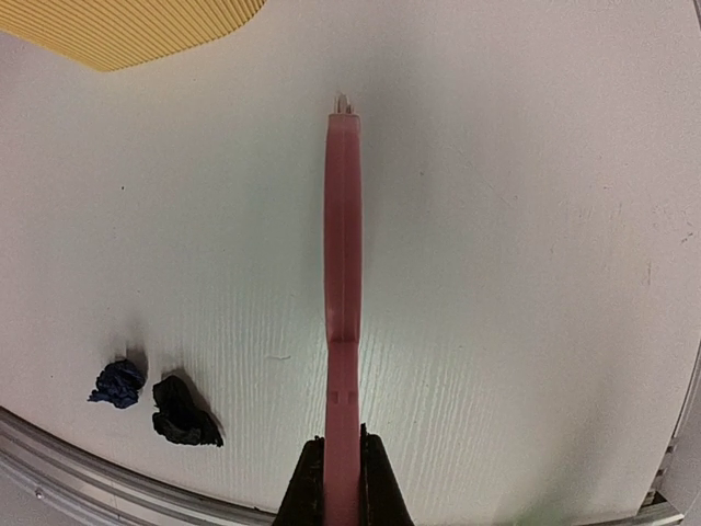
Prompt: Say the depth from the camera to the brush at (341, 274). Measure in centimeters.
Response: 10.0 centimeters

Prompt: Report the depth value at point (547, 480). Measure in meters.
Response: 0.254 meters

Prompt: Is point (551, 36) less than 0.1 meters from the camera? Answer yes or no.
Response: No

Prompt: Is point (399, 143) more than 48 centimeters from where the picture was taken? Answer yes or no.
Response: No

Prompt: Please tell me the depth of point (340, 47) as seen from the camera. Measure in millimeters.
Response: 248 millimeters

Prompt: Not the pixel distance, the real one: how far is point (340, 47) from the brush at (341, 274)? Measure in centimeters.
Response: 22.0 centimeters

